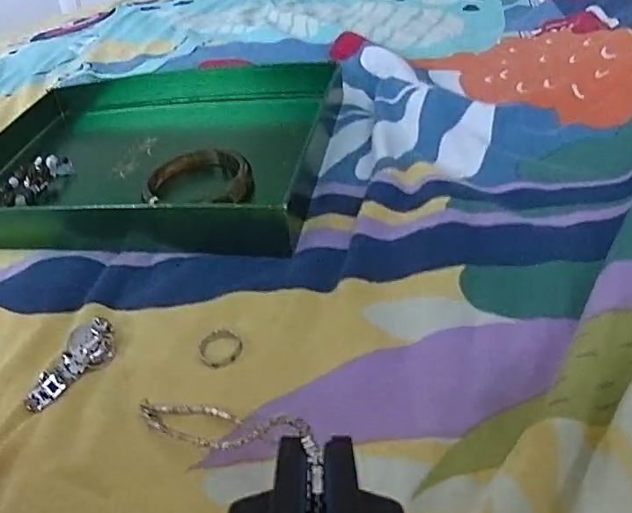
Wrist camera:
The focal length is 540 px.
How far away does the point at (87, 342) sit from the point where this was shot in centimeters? about 26 centimetres
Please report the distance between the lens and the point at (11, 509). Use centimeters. about 18 centimetres
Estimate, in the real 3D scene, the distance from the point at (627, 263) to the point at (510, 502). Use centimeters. about 13 centimetres
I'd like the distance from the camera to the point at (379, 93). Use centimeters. about 43 centimetres
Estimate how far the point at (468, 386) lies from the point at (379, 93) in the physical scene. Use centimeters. about 29 centimetres
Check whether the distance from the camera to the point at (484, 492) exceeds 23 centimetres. no
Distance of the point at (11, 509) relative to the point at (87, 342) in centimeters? about 10 centimetres
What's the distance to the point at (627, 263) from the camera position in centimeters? about 22 centimetres
